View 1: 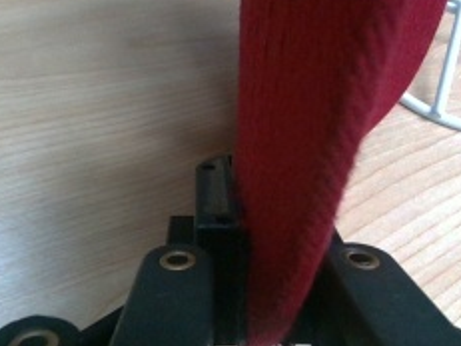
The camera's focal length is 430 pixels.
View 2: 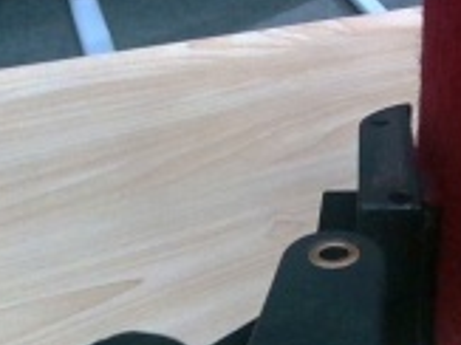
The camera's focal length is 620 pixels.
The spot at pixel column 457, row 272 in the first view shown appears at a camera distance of 17.9cm.
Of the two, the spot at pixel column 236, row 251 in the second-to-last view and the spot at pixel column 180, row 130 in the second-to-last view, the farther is the spot at pixel column 180, row 130 in the second-to-last view.
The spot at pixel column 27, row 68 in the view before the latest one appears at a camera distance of 16.5cm.
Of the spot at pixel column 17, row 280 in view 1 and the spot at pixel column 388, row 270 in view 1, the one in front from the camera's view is the spot at pixel column 388, row 270 in view 1.
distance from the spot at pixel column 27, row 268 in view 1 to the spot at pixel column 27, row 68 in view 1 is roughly 8.2cm
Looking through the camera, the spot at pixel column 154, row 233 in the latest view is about 32.4cm away.
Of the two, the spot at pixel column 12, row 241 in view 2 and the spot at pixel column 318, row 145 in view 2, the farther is the spot at pixel column 318, row 145 in view 2.
